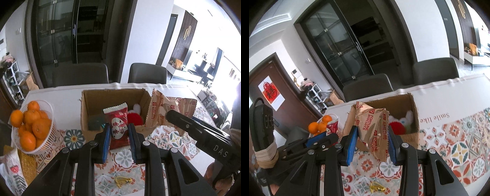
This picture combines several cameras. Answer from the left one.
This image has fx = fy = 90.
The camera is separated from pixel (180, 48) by 199.6 cm.
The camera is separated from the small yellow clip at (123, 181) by 22.3 cm.
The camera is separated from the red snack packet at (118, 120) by 11.3 cm.
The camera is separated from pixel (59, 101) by 42.5 cm.
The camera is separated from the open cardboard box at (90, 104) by 33.8 cm.
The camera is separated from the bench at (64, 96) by 45.2 cm.
